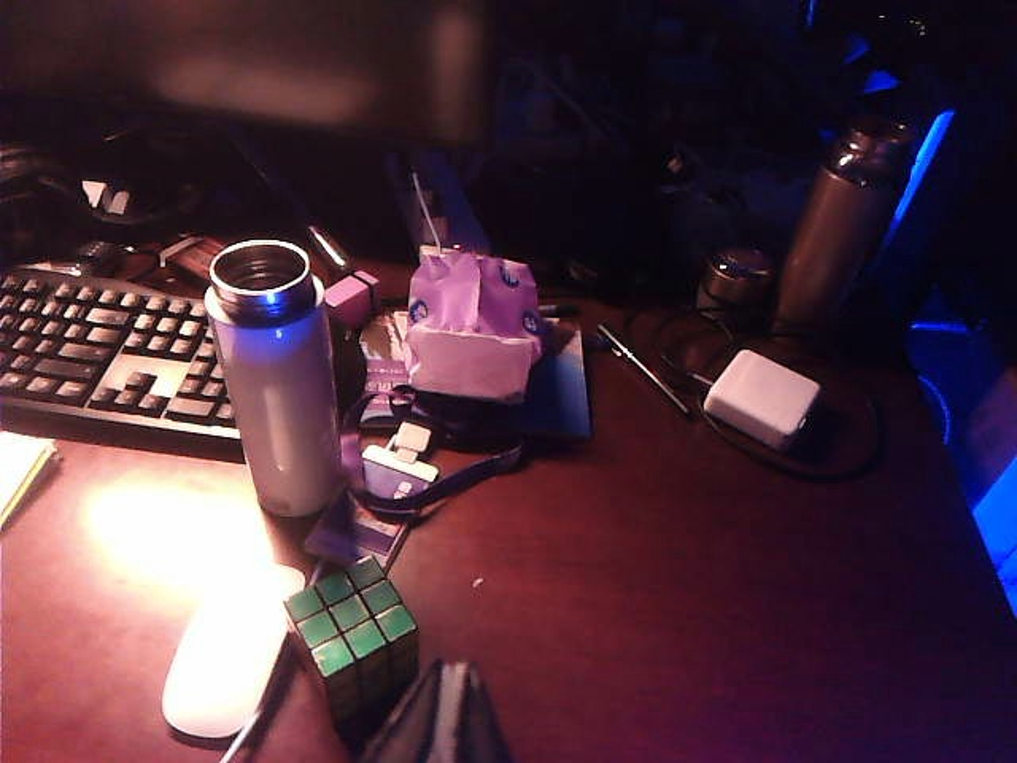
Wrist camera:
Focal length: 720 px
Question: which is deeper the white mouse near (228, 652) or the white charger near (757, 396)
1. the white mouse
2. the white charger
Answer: 2

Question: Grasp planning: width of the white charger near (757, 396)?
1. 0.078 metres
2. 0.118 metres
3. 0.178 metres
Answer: 1

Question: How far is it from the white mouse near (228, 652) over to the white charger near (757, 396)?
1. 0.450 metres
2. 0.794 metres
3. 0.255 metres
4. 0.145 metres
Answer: 1

